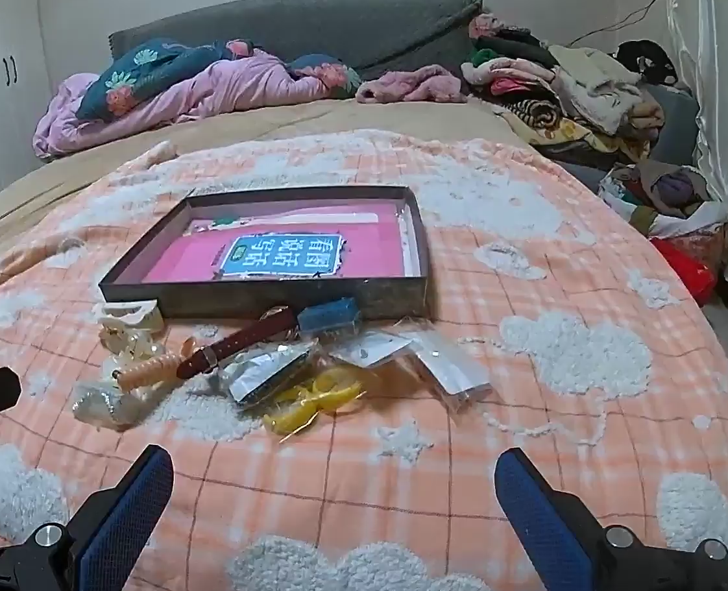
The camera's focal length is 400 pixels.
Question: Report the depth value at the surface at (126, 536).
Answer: About 0.066 m.

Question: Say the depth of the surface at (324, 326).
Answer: About 0.297 m.

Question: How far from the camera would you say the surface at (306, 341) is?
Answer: About 0.285 m.

